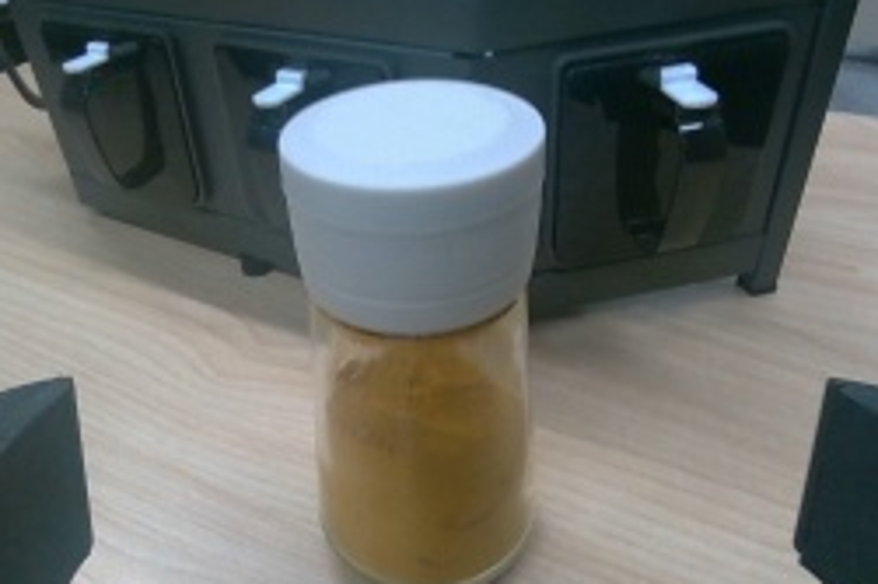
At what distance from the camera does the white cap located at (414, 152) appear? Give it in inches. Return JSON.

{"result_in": 6.3}

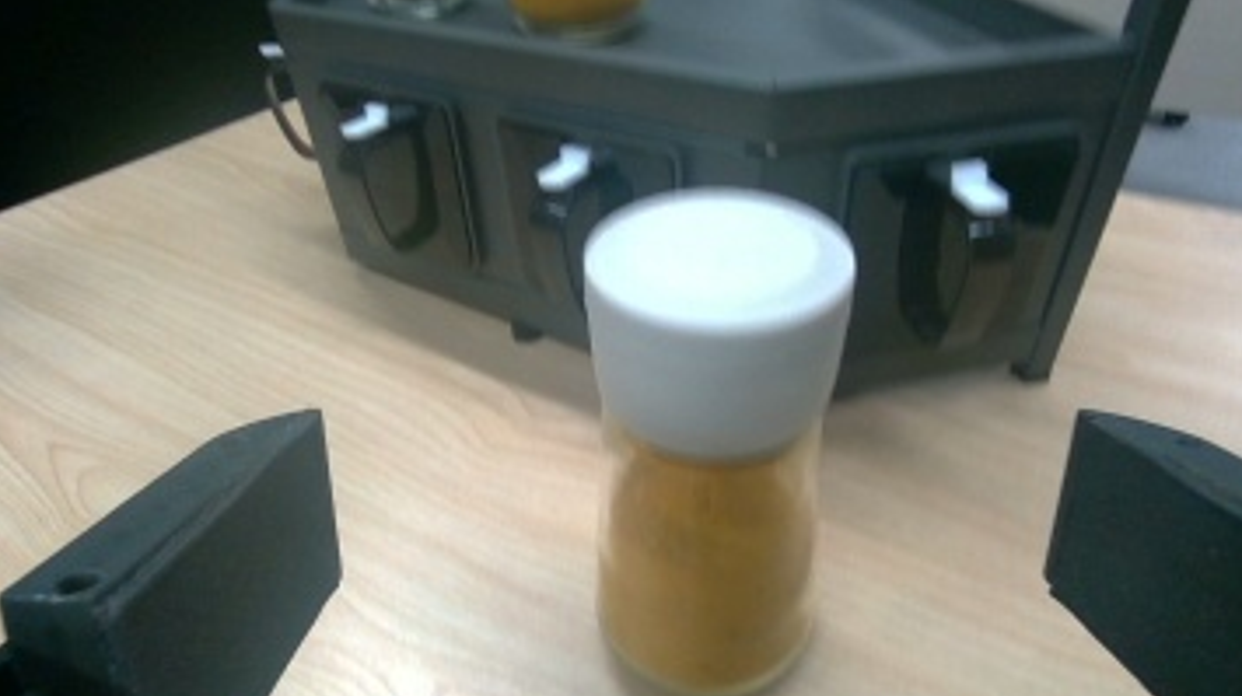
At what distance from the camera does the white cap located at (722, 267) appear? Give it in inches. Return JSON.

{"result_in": 6.4}

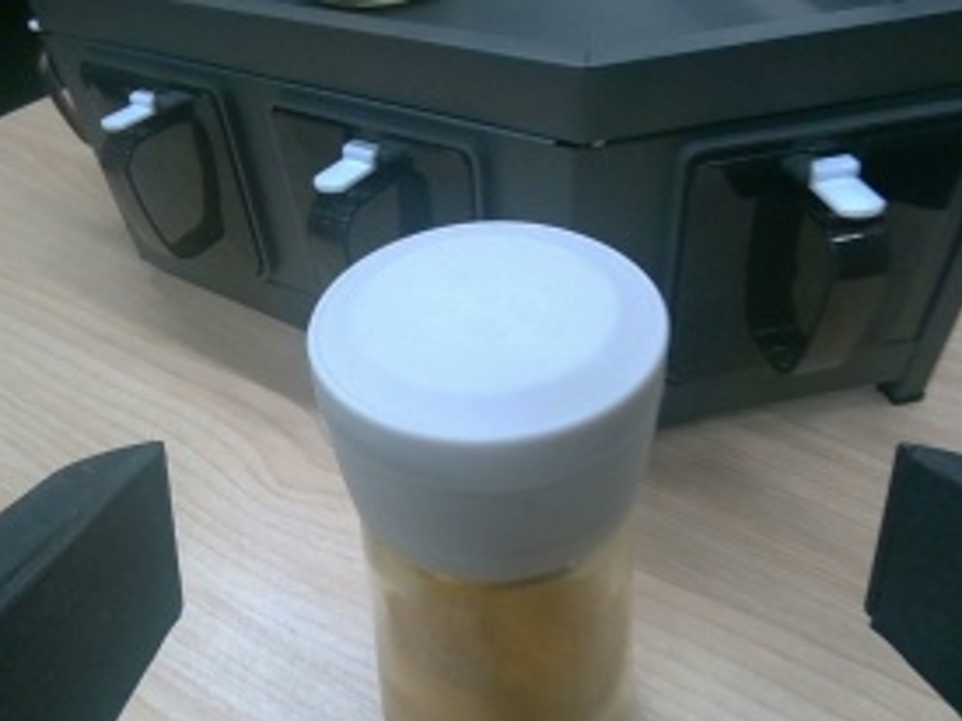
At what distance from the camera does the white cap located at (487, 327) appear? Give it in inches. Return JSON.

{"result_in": 4.9}

